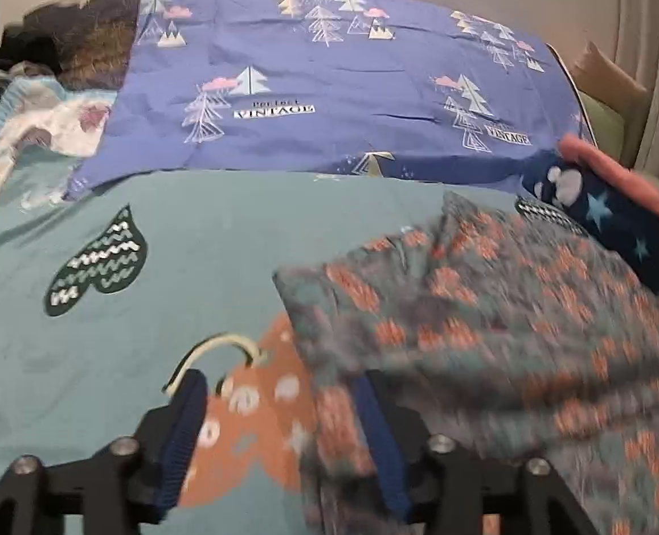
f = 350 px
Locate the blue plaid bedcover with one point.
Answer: Blue plaid bedcover not visible.
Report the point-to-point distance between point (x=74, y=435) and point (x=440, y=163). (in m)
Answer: 0.681
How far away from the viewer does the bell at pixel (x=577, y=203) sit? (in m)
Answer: Not visible.
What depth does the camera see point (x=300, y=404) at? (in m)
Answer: 0.191
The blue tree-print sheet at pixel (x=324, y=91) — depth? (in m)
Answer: 0.724
